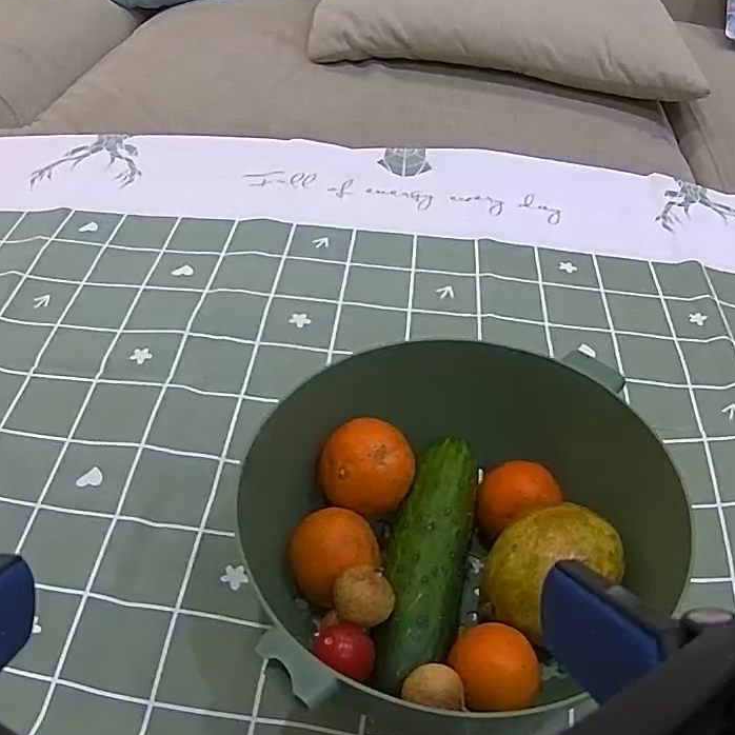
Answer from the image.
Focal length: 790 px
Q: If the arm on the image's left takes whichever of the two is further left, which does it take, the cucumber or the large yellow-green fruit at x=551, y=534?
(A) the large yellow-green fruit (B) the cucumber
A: B
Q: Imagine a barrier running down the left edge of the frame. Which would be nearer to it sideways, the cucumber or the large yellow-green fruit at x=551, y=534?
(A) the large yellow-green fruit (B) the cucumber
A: B
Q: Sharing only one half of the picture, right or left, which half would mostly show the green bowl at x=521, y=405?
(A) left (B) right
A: B
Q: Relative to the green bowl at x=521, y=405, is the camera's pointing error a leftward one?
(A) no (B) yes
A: B
